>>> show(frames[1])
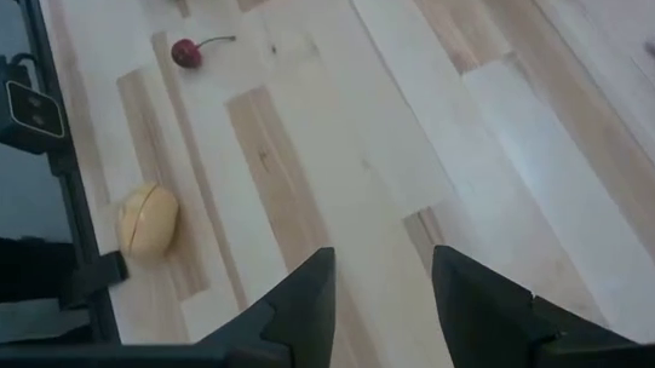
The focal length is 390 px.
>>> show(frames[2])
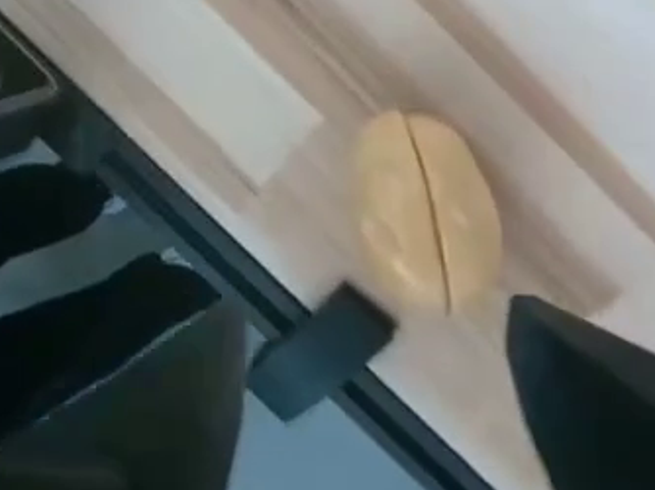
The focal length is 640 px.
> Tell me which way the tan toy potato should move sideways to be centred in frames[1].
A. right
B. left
A
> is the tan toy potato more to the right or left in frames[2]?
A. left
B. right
B
